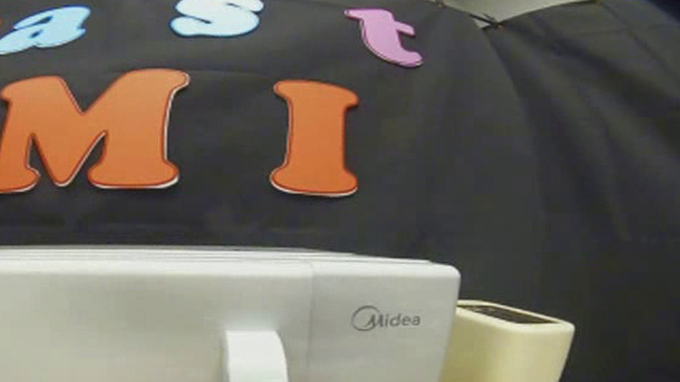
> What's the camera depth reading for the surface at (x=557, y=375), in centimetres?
32.8
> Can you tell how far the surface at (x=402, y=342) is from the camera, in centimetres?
15.0
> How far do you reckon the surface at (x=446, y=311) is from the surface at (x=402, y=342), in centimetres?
2.6
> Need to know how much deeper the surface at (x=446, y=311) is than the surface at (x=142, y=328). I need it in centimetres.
4.6
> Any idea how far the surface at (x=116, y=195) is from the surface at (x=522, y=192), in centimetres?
76.1
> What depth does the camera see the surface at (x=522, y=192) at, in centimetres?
73.4
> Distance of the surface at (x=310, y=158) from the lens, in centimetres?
69.0
